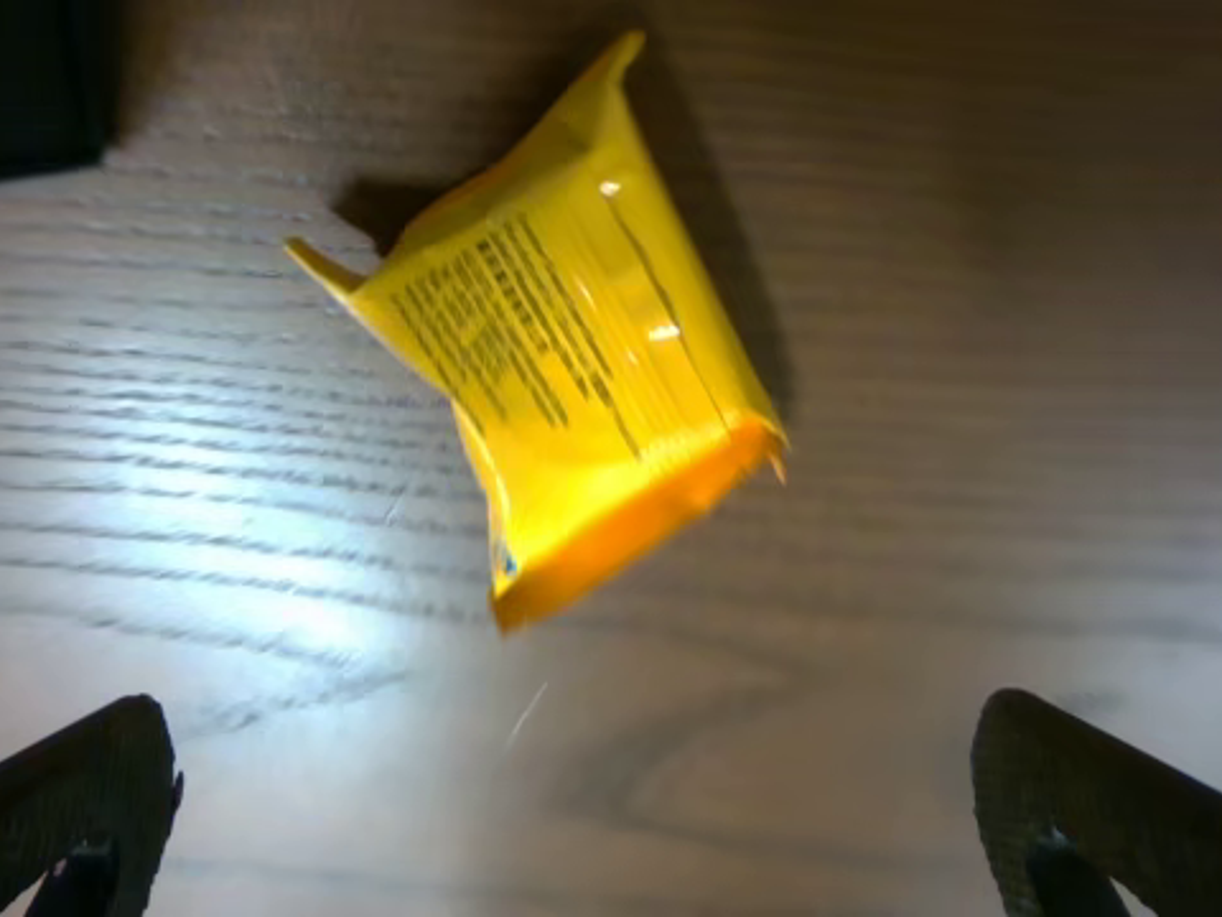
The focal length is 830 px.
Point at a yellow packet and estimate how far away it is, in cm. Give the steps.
Position in the image: (535, 296)
Endpoints: (483, 175), (681, 525)
Size in the image = √((681 - 483)² + (525 - 175)²) = 402 px
Physical size ≈ 6.1 cm
Distance from the camera = focal length · physical size / size in the image = 830 · 6.1 / 402 = 12.6 cm
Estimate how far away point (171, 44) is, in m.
0.125
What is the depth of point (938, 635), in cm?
17.6
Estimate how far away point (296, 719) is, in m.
0.173
